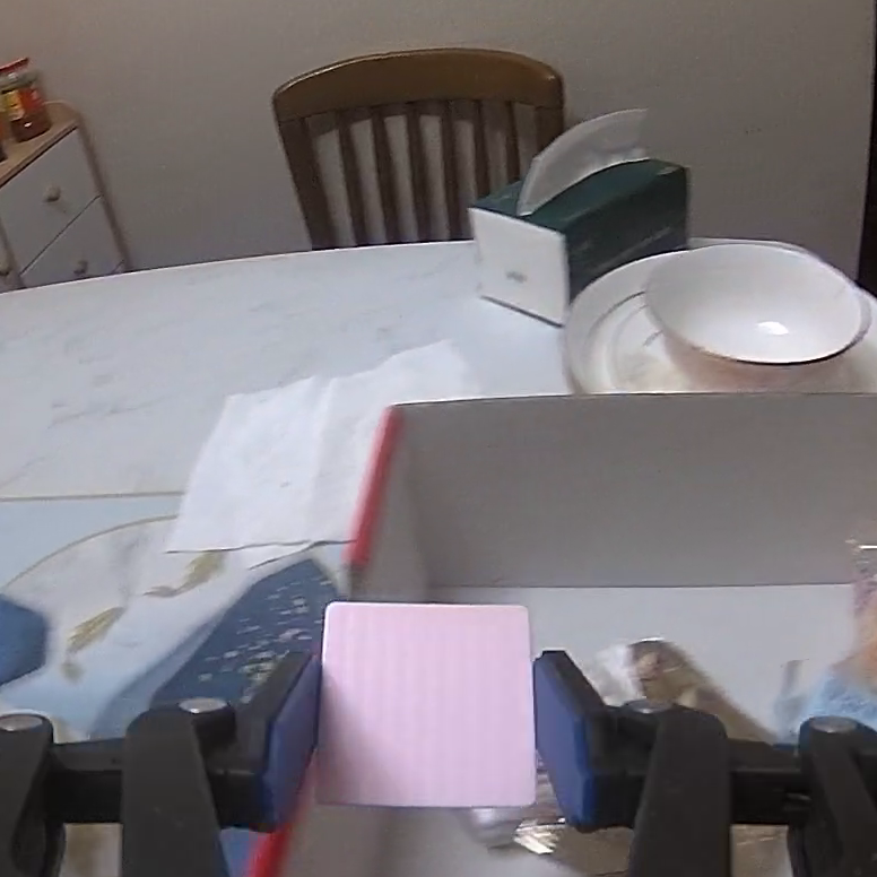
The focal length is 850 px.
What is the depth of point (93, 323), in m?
0.686
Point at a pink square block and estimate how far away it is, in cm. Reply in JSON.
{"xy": [425, 688], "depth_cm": 14.9}
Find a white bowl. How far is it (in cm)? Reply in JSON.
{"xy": [732, 301], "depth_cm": 43.1}
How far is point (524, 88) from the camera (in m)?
1.079
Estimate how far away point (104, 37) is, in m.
1.173
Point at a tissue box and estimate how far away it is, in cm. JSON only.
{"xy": [626, 214], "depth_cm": 54.7}
